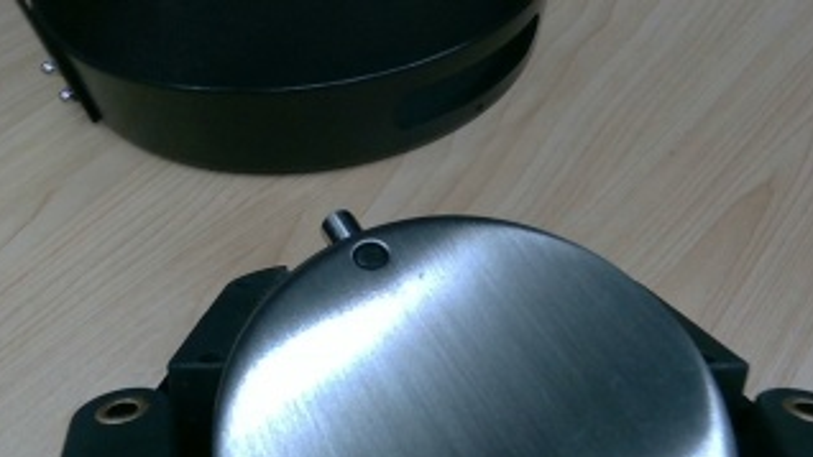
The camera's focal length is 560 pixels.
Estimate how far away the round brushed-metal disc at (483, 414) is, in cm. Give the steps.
Actual span ≈ 6.3 cm
Edges: (218, 411), (724, 417)
Span in pixels = √((724 − 218)² + (417 − 411)²) = 506 px
Depth = focal length × actual span ÷ span in pixels = 560 × 6.3 ÷ 506 = 7.0 cm
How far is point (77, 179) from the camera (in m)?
0.243
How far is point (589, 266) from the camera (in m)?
0.080
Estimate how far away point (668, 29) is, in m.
0.282
